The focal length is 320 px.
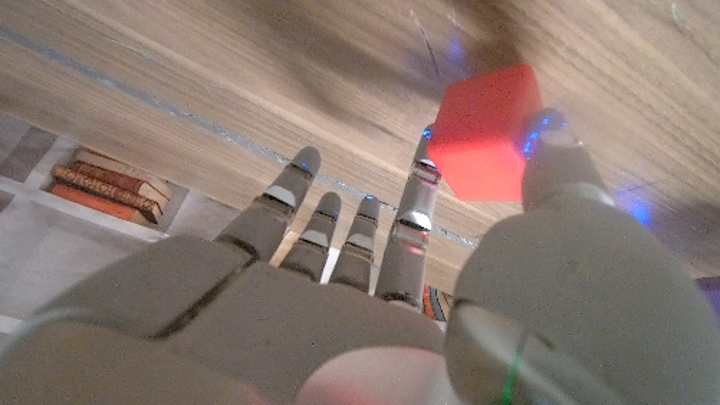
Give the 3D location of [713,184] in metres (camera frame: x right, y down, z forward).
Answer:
(0.206, -0.010, 0.169)

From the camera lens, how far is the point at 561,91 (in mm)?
153

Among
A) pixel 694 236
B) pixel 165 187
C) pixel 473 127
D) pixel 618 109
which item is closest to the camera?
pixel 473 127

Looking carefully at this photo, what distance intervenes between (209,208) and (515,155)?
1.692 feet

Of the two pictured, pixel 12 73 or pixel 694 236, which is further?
pixel 12 73

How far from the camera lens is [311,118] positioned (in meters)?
0.25

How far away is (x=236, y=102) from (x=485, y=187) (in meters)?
0.21

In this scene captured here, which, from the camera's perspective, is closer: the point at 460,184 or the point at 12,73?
the point at 460,184

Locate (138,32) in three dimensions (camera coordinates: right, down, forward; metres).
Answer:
(-0.144, -0.104, 0.228)

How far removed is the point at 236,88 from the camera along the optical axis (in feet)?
0.81

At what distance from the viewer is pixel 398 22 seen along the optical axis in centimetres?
15.3

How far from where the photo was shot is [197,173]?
0.45 meters

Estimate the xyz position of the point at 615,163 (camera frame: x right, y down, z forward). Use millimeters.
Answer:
(155, -22, 181)

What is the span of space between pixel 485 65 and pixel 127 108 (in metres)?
0.34

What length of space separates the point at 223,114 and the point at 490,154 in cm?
23.9

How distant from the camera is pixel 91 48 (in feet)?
0.86

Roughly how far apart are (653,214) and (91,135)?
60.2 centimetres

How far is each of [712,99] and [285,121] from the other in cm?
25.4

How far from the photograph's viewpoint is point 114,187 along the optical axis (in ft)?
1.70

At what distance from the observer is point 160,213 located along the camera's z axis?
1.708ft

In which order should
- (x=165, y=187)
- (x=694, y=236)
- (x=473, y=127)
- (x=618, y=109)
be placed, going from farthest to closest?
1. (x=165, y=187)
2. (x=694, y=236)
3. (x=618, y=109)
4. (x=473, y=127)

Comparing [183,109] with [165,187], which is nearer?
[183,109]

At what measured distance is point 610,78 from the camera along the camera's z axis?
0.14 metres
